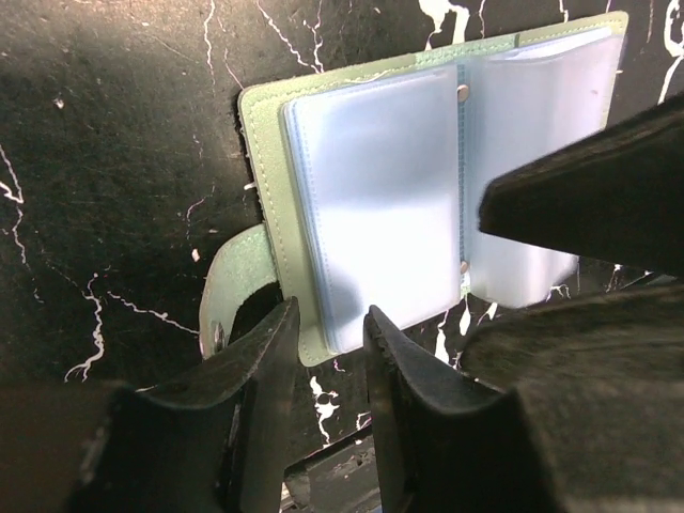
Check: the card holder at 374,204 nearer than 11 cm to camera?
No
So how far away from us is the spot at pixel 289,301 in this picture?
Looks like 14.1 cm.
What's the extra depth of the spot at pixel 467,282 beyond the spot at pixel 657,305?
Something like 12.7 cm.
